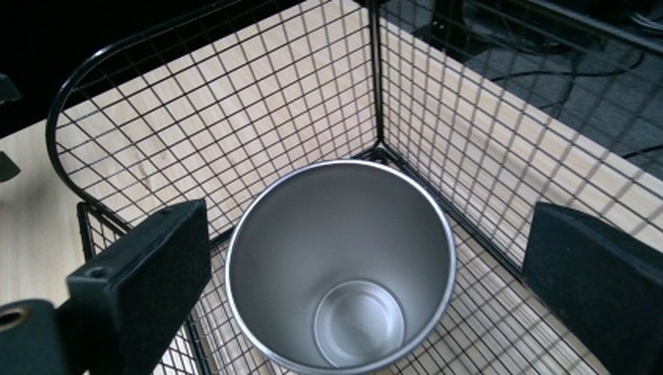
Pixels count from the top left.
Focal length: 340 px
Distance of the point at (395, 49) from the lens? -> About 15.6 inches.
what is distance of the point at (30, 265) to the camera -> The point at (30, 265) sits about 11.4 inches away.
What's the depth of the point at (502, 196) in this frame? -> Its depth is about 10.3 inches.
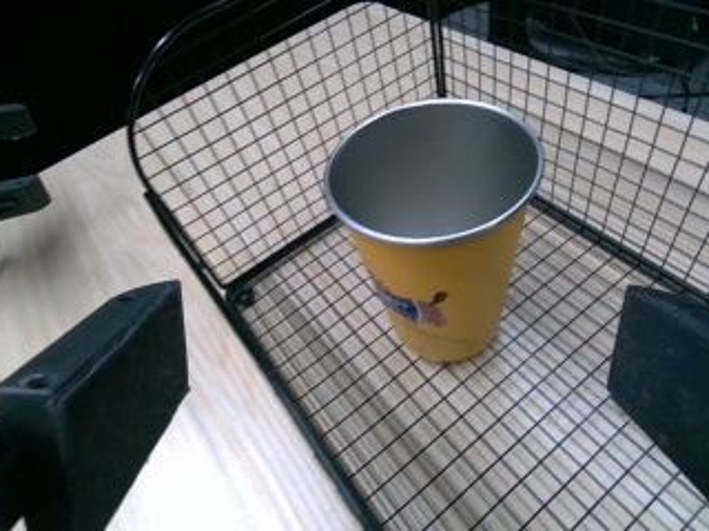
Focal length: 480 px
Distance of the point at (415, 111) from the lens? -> About 8.6 inches.
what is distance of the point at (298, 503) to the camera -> The point at (298, 503) sits about 9.3 inches away.
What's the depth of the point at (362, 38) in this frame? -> Its depth is about 20.7 inches.
